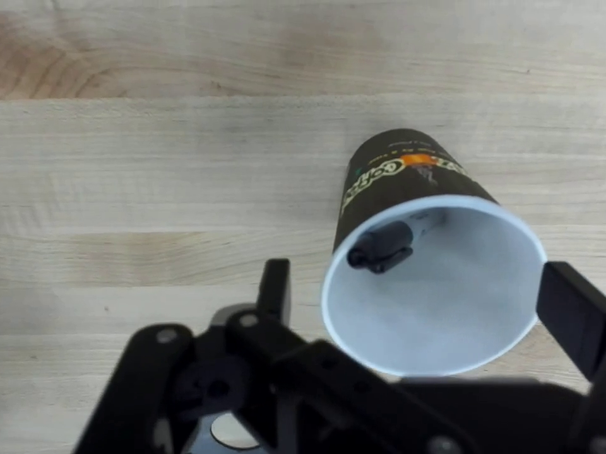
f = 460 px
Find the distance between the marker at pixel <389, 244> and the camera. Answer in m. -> 0.167 m
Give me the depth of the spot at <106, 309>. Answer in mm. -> 331 mm
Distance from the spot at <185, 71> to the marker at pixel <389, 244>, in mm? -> 148 mm
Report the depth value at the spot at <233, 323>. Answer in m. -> 0.114 m
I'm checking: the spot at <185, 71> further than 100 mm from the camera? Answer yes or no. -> yes
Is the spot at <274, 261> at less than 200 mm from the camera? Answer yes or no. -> yes
